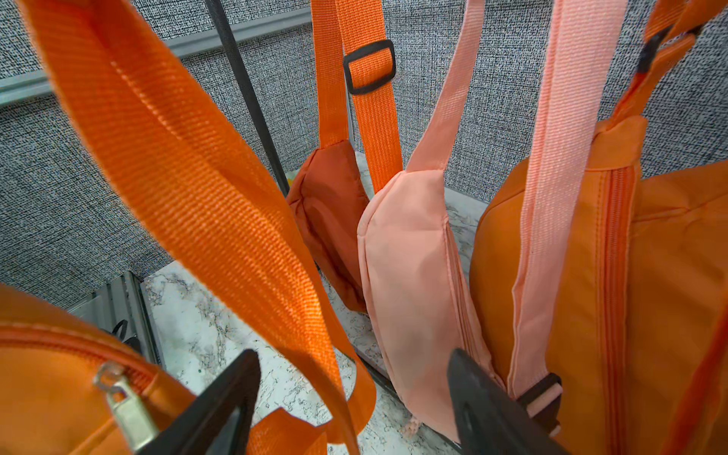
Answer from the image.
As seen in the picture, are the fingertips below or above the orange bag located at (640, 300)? Below.
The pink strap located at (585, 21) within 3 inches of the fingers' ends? No.
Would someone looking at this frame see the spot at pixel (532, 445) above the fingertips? No.
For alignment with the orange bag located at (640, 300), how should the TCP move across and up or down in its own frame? 8.6 inches right; 2.0 inches down.
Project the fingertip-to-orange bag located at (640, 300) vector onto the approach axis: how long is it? 3.5 inches.
